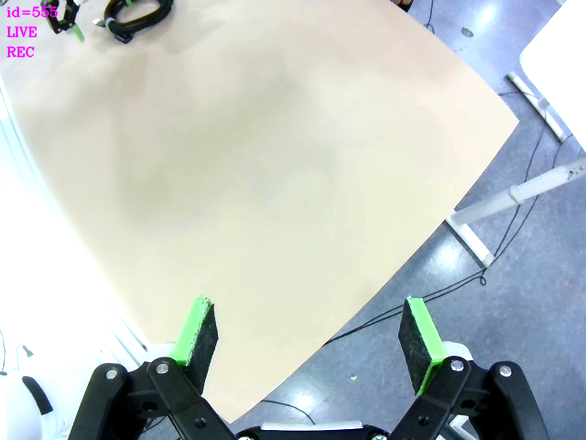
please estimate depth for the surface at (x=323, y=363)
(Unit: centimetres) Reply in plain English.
I'd estimate 119.5 cm.
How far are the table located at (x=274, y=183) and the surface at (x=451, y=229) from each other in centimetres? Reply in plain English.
roughly 113.6 cm
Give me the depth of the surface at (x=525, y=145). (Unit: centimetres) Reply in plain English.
About 138.4 cm from the camera.
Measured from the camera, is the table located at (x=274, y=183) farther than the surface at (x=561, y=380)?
No
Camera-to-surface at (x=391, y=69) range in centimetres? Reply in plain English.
The depth is 42.9 cm.
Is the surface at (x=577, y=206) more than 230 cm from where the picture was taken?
No
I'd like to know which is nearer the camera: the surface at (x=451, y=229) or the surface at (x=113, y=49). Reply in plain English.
The surface at (x=113, y=49) is closest.
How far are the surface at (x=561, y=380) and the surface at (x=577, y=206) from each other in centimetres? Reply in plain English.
About 93.3 cm, straight-line.
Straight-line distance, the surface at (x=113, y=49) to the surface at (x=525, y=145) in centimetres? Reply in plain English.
About 175.5 cm apart.
